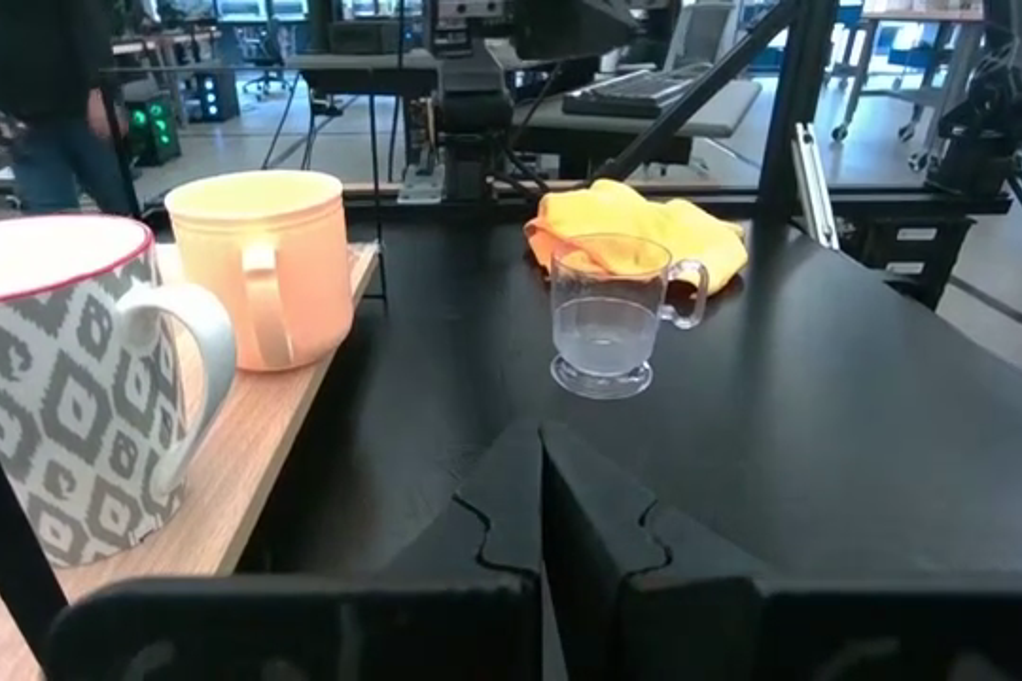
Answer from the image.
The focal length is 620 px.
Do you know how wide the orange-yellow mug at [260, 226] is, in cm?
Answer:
7.7
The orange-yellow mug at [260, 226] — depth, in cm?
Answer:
27.4
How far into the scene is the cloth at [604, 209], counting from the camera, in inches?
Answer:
23.1
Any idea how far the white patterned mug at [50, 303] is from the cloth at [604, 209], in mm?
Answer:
506
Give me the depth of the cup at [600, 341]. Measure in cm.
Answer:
39.0
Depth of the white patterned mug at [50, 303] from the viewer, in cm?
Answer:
15.0
